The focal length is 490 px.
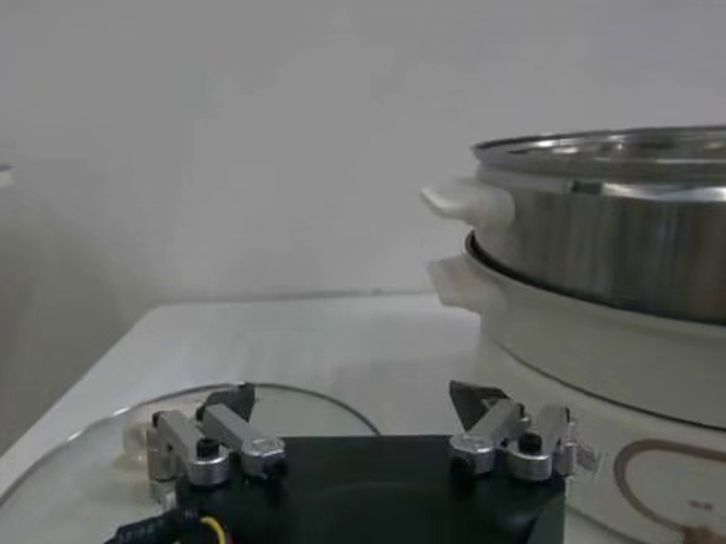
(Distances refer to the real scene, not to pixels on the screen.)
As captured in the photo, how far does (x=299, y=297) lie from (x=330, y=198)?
150 millimetres

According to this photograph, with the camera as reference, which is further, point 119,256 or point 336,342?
point 119,256

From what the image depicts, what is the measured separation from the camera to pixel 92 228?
2.158ft

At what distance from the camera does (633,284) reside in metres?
0.24

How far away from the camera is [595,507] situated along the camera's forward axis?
290mm

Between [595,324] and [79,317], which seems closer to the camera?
[595,324]

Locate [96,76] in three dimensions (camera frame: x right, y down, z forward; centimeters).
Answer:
(-34.2, -25.1, 59.8)

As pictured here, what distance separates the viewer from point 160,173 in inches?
25.17

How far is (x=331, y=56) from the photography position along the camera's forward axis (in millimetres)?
604

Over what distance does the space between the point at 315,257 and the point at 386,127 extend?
0.20 metres

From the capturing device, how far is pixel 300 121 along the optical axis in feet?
2.06

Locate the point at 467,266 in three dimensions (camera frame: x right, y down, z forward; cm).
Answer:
(7.3, -0.4, 34.7)

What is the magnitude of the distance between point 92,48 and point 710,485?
28.63 inches

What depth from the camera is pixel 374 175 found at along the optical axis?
65.2 cm

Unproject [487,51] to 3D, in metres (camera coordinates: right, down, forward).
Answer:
(0.151, -0.271, 0.609)

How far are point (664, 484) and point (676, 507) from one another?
0.01m

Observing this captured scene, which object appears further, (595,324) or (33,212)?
(33,212)

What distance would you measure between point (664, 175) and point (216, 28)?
0.55 m

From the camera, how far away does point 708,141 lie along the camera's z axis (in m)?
0.43

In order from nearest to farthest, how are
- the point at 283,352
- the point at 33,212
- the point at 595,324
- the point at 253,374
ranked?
the point at 595,324 < the point at 253,374 < the point at 283,352 < the point at 33,212

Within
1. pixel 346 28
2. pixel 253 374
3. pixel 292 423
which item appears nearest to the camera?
pixel 292 423

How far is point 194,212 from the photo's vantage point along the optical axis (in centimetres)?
65.8

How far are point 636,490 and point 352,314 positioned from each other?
41.0cm
